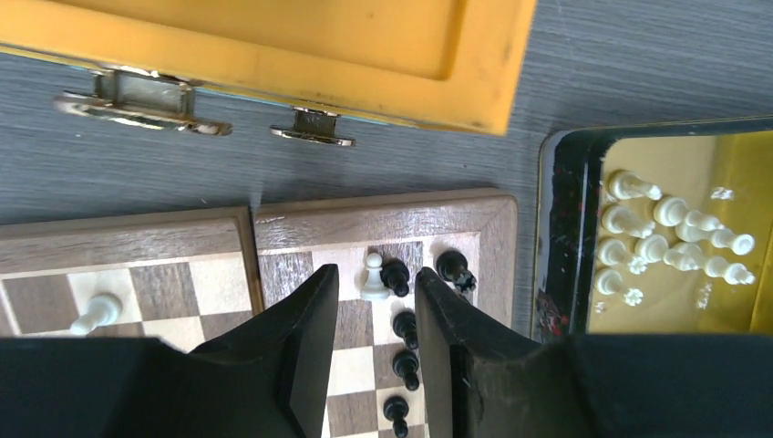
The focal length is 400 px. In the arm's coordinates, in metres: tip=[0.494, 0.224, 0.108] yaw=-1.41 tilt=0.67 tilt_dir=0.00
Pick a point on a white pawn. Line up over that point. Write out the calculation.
White pawn: at (103, 307)
Going straight down, the gripper lands at: (360, 232)
Error right in the image: about -0.128 m
Error up in the image: about -0.034 m
Image right, in the arm's axes = (cos(yaw), sin(yaw)) = (cos(-1.41), sin(-1.41)) = (0.160, -0.987)
Image up, in the arm's axes = (-sin(yaw), cos(yaw)) = (0.987, 0.160)
Move = error right * image right + error up * image up = -0.128 * (0.160, -0.987) + (-0.034) * (0.987, 0.160) = (-0.054, 0.121) m
Goal = tip + move = (0.494, 0.224) + (-0.054, 0.121) = (0.440, 0.345) m
Distance to move = sqrt((-0.054)^2 + 0.121^2) = 0.133 m
Lined up already (within 0.02 m)? 0.133 >= 0.02, so no
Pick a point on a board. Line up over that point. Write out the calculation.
Board: at (314, 233)
Going straight down, the gripper lands at: (360, 232)
Error right in the image: about -0.023 m
Error up in the image: about 0.000 m
Image right, in the arm's axes = (cos(yaw), sin(yaw)) = (cos(-1.41), sin(-1.41)) = (0.160, -0.987)
Image up, in the arm's axes = (-sin(yaw), cos(yaw)) = (0.987, 0.160)
Move = error right * image right + error up * image up = -0.023 * (0.160, -0.987) + 0.000 * (0.987, 0.160) = (-0.004, 0.023) m
Goal = tip + move = (0.494, 0.224) + (-0.004, 0.023) = (0.490, 0.247) m
Distance to move = sqrt((-0.004)^2 + 0.023^2) = 0.023 m
Lined up already (within 0.02 m)? 0.023 >= 0.02, so no
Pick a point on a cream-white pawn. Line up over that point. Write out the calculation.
Cream-white pawn: at (607, 283)
Going straight down, the gripper lands at: (360, 232)
Error right in the image: about 0.162 m
Error up in the image: about -0.043 m
Image right, in the arm's axes = (cos(yaw), sin(yaw)) = (cos(-1.41), sin(-1.41)) = (0.160, -0.987)
Image up, in the arm's axes = (-sin(yaw), cos(yaw)) = (0.987, 0.160)
Move = error right * image right + error up * image up = 0.162 * (0.160, -0.987) + (-0.043) * (0.987, 0.160) = (-0.017, -0.167) m
Goal = tip + move = (0.494, 0.224) + (-0.017, -0.167) = (0.477, 0.057) m
Distance to move = sqrt((-0.017)^2 + (-0.167)^2) = 0.168 m
Lined up already (within 0.02 m)? 0.168 >= 0.02, so no
